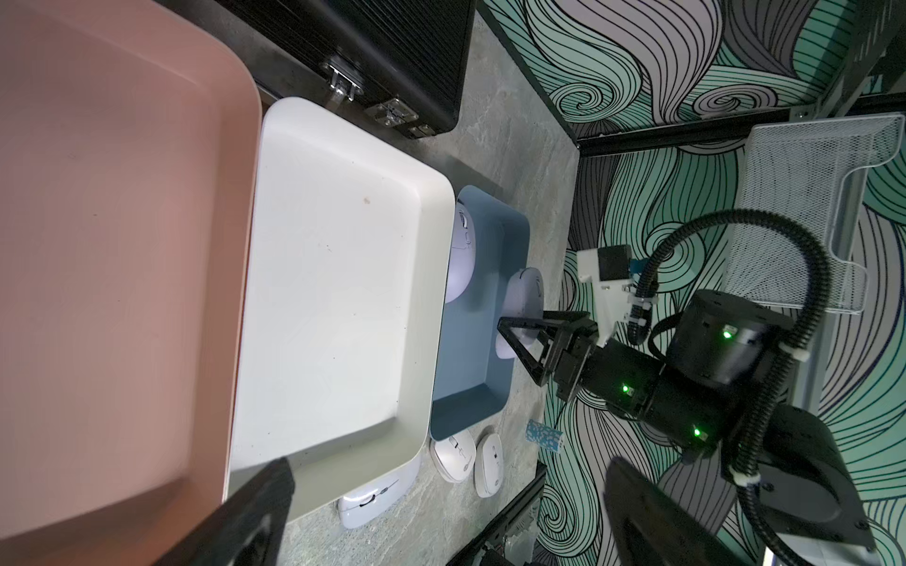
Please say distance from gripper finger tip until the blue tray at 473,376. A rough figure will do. Roughly 38 cm.
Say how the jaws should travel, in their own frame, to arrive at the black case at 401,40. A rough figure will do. 3 cm to the left, 13 cm up, 21 cm forward.
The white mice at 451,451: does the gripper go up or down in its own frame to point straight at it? Down.
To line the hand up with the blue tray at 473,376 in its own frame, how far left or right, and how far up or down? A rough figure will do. 4 cm to the right, 23 cm down.
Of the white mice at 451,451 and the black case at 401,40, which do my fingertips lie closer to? The black case.
